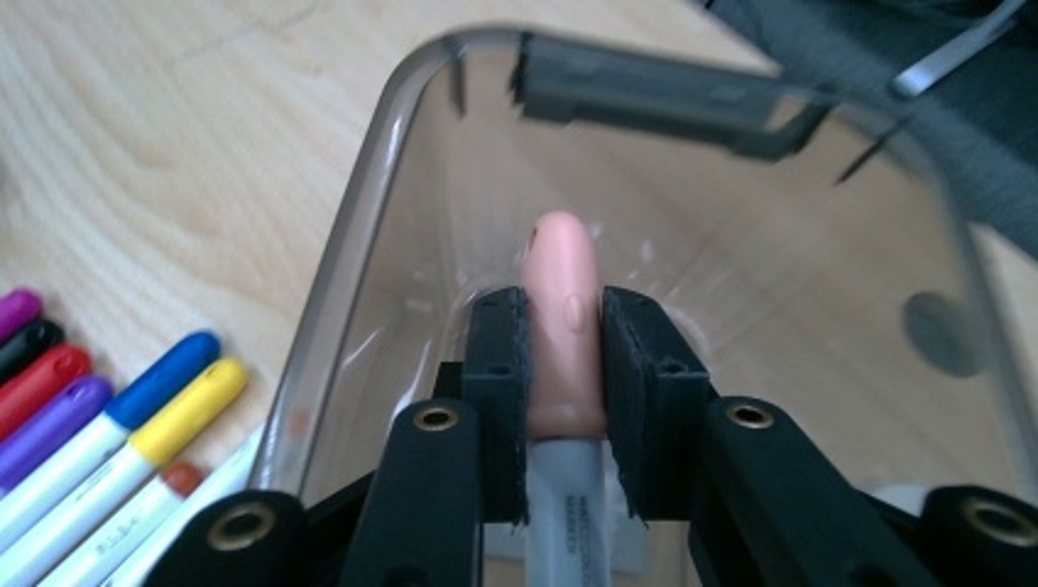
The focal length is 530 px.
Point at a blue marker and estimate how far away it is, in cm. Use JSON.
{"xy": [55, 478], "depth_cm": 19.4}
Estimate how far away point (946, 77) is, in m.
1.36
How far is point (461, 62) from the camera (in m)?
0.15
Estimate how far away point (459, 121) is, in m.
0.17
